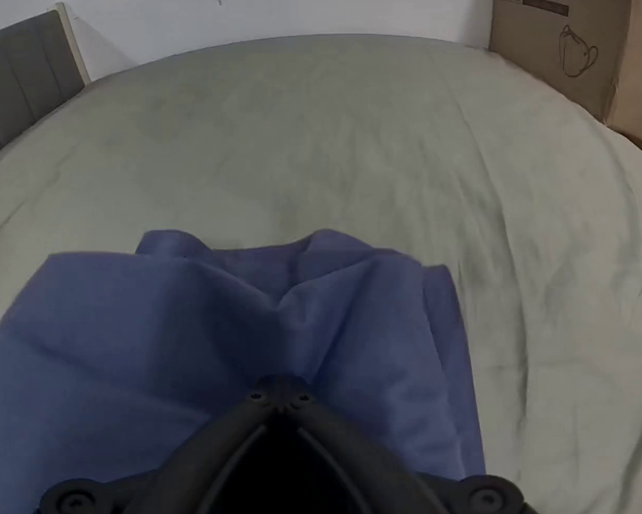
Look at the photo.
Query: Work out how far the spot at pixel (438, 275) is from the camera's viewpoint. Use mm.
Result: I'd say 136 mm.
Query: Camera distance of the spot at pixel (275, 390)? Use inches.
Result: It's about 3.7 in away.
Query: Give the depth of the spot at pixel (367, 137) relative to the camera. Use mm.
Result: That's 252 mm.
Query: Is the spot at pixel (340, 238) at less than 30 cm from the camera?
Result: Yes
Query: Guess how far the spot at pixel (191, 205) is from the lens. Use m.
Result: Somewhere near 0.192 m.
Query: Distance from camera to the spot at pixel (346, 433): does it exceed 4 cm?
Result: Yes
